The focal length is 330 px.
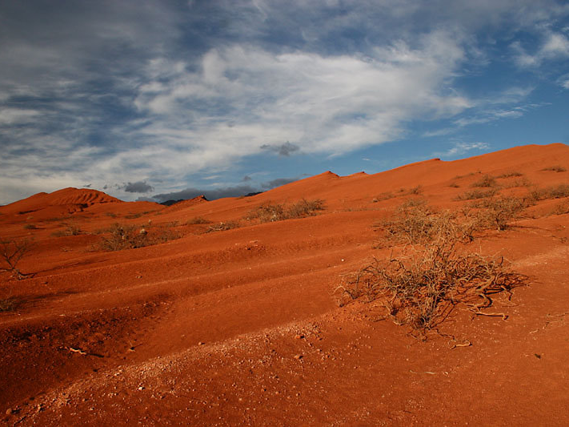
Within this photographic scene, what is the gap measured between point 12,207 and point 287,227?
47793 mm

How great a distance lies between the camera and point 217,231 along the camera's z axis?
1455 centimetres

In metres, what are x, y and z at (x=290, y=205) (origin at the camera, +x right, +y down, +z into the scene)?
(0.36, -0.54, 22.68)

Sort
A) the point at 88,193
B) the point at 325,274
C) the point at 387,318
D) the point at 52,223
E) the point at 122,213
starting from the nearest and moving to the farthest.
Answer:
the point at 387,318
the point at 325,274
the point at 52,223
the point at 122,213
the point at 88,193

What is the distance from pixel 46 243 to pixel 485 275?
1756 cm

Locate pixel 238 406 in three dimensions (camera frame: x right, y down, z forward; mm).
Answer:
(-446, 1840, 3101)

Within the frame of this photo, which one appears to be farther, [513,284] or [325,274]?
[325,274]

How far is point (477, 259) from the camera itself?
5559 millimetres

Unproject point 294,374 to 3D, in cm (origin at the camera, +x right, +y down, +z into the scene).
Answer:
(10, 179, 364)

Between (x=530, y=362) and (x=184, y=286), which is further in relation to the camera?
(x=184, y=286)

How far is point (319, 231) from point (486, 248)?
6449 millimetres

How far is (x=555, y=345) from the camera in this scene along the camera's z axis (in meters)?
3.75

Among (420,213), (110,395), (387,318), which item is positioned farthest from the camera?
(420,213)

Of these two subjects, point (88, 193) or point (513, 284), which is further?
point (88, 193)

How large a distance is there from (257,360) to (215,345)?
879 millimetres

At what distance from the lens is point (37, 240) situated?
16844mm

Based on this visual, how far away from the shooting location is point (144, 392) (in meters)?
3.30

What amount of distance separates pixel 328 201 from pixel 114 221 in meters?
19.9

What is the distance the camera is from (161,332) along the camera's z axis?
17.6 feet

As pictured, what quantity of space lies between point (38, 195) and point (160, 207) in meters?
23.3

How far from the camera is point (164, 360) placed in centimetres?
410

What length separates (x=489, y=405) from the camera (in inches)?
115

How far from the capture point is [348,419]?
2887mm
